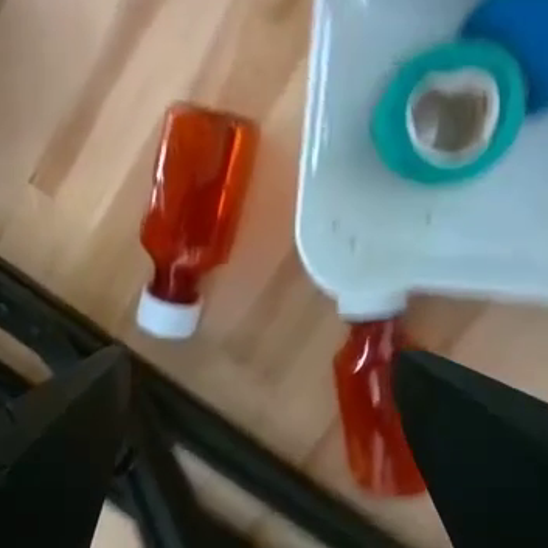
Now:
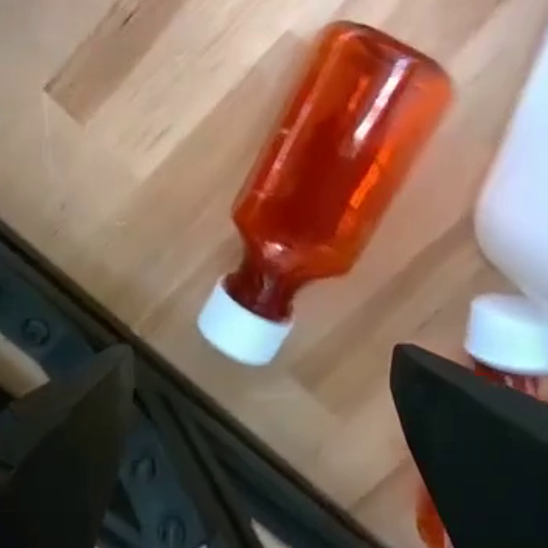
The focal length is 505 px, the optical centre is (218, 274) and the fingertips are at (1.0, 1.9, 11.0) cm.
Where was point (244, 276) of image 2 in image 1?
[156, 278]
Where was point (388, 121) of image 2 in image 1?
[223, 159]
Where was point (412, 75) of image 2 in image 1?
[230, 129]
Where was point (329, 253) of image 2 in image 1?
[210, 251]
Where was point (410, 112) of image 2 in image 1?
[235, 152]
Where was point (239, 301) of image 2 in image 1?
[158, 296]
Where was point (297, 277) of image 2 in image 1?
[192, 271]
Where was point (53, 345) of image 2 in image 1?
[47, 342]
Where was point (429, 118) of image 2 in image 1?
[249, 154]
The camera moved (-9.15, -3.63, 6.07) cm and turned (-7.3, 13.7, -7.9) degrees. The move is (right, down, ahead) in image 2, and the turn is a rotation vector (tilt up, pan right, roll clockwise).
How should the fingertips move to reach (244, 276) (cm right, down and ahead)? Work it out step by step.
In image 1: (156, 278)
Lens distortion: small
Corrected for the turn = (156, 278) rotated by (7.3, -13.7, 7.9) degrees = (31, 194)
Disparity in x = 31 - 244 = -213 px
Pixels from centre = 31 - 218 = -187 px
Depth = (focal length × move right - pixels from centre × move ahead) / disparity = (505 × (-9.15) - (-187) × 6.07) / (-213) = (-4620.75 - (-1135.09)) / (-213) = -3485.66 / (-213) = 16.4 cm
Right of the camera = (x - centre x) × depth / focal length = (244 - 218) × 16.4 / 505 = 0.8 cm
Down from the camera = (y - centre y) × depth / focal length = (276 - 274) × 16.4 / 505 = 0.1 cm
Offset = (right, down, depth) - fingertips = (0.8, 0.1, 16.4) - (1.0, 1.9, 11.0) = (-0.2, -1.8, 5.4) cm
If I closed now, would that point be between the fingertips? no
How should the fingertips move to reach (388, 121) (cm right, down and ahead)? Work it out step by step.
In image 1: (223, 159)
Lens distortion: small
Corrected for the turn = (223, 159) rotated by (7.3, -13.7, 7.9) degrees = (120, 78)
Disparity in x = 120 - 388 = -268 px
Pixels from centre = 120 - 218 = -98 px
Depth = (focal length × move right - pixels from centre × move ahead) / disparity = (505 × (-9.15) - (-98) × 6.07) / (-268) = (-4620.75 - (-594.86)) / (-268) = -4025.89 / (-268) = 15.0 cm
Right of the camera = (x - centre x) × depth / focal length = (388 - 218) × 15.0 / 505 = 5.0 cm
Down from the camera = (y - centre y) × depth / focal length = (121 - 274) × 15.0 / 505 = -4.5 cm
Offset = (right, down, depth) - fingertips = (5.0, -4.5, 15.0) - (1.0, 1.9, 11.0) = (4.0, -6.4, 4.0) cm
If I closed now, would that point be between the fingertips? no
